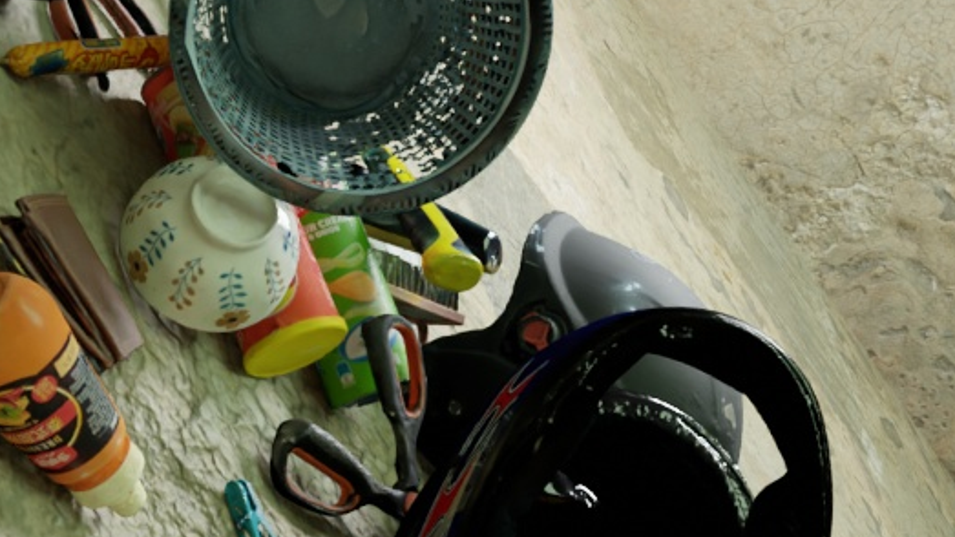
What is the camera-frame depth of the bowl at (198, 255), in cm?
102.6
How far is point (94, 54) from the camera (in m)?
1.060
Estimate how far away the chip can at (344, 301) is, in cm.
118.2
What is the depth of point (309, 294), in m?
1.082
